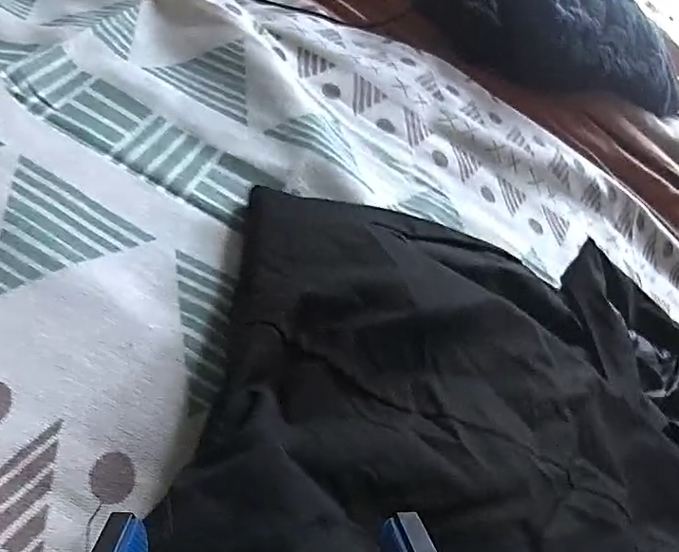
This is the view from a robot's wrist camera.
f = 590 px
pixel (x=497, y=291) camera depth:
29.1 cm
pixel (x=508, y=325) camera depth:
25.5 cm
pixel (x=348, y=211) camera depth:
27.5 cm
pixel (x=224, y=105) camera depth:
31.8 cm
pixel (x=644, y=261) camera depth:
50.2 cm
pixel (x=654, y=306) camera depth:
39.5 cm
